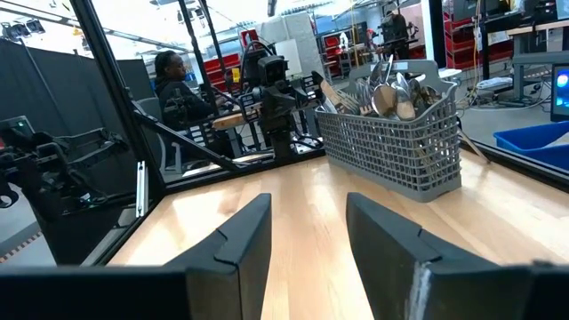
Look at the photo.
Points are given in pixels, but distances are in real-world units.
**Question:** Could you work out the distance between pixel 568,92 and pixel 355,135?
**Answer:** 3.04 meters.

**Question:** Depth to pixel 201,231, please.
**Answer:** 0.53 meters.

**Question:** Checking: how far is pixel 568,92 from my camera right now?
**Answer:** 2.45 meters.

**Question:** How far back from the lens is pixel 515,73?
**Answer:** 3.15 meters.

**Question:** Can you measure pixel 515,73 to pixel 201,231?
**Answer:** 3.93 meters.

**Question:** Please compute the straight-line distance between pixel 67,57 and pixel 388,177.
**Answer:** 3.57 meters.

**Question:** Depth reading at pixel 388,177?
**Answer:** 0.48 meters.

